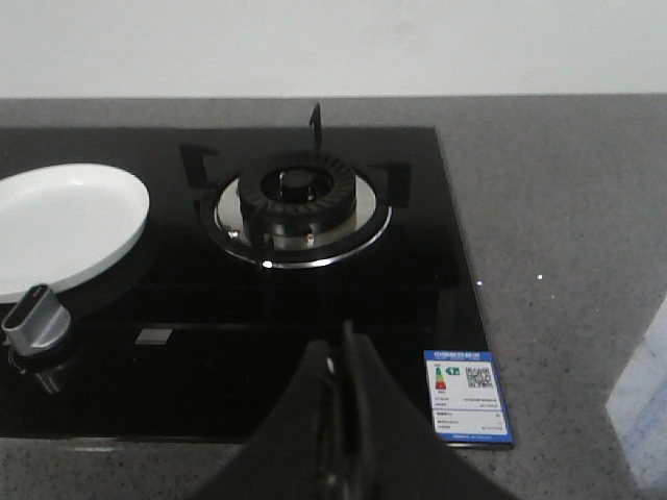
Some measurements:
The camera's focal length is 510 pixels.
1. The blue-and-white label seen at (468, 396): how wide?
0.05 m
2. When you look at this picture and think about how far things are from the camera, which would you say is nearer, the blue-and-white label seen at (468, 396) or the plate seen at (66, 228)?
The blue-and-white label
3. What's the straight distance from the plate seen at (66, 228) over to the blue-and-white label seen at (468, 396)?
0.37 m
